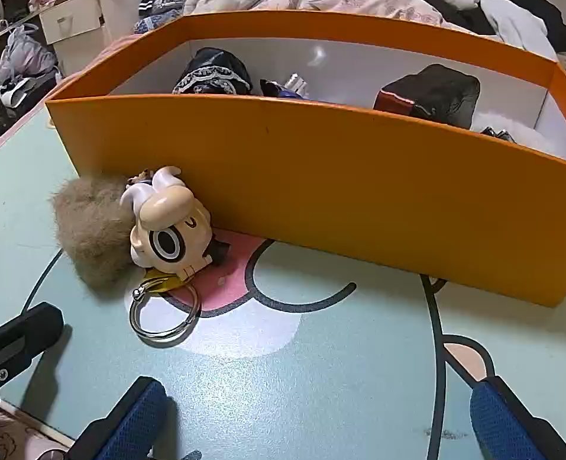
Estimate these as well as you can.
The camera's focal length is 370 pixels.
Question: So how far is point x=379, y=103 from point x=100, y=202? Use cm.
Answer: approximately 11.8 centimetres

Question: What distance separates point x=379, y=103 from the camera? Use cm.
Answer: approximately 12.9 centimetres

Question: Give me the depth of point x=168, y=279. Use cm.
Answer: approximately 14.3 centimetres

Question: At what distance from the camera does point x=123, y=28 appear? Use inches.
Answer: approximately 47.5 inches

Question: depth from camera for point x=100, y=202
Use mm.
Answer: approximately 140 millimetres

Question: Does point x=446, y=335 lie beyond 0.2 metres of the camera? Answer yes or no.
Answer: no

